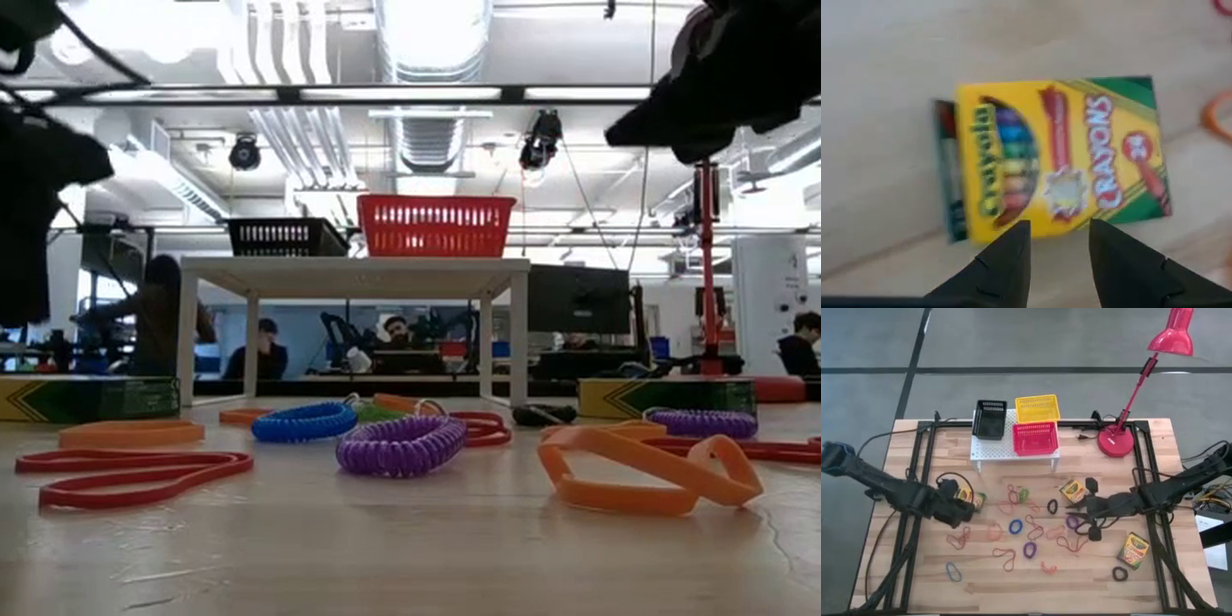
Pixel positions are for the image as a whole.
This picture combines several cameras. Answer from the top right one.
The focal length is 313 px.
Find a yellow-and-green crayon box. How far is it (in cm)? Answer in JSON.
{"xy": [1050, 158], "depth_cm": 14.2}
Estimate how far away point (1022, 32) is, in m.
0.175
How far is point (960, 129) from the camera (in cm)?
13.9
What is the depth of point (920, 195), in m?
0.159
